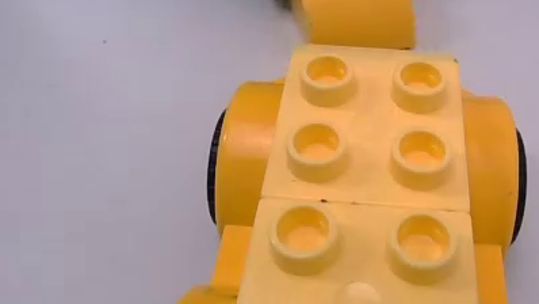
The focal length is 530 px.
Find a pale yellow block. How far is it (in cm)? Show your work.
Pixel: (355, 103)
Endpoints: (277, 119), (464, 133)
Span in the image = √((464 − 277)² + (133 − 119)²) = 188 px
Physical span ≈ 3.0 cm
Depth = focal length × physical span / span in the image = 530 × 3.0 / 188 = 8.5 cm
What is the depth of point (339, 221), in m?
0.076
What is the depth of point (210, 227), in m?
0.120
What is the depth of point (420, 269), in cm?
6.9
